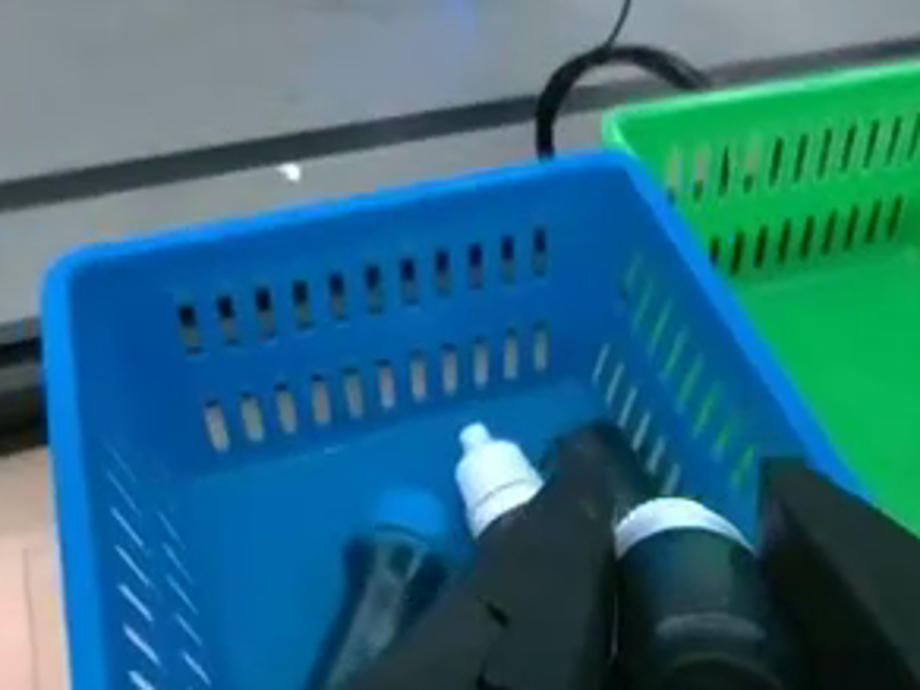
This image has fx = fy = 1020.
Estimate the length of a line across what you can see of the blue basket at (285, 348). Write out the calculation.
Physical size ~ 11.1 cm
Edges: (59, 502), (774, 367)
Size in the image = sqrt((774 - 59)**2 + (502 - 367)**2) = 728 px
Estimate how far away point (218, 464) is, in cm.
20.9
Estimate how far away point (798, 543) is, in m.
0.085
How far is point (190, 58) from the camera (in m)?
1.705
